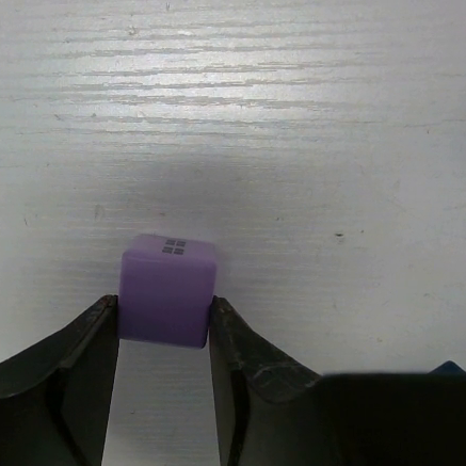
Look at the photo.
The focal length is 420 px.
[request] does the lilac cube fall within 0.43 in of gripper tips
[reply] No.
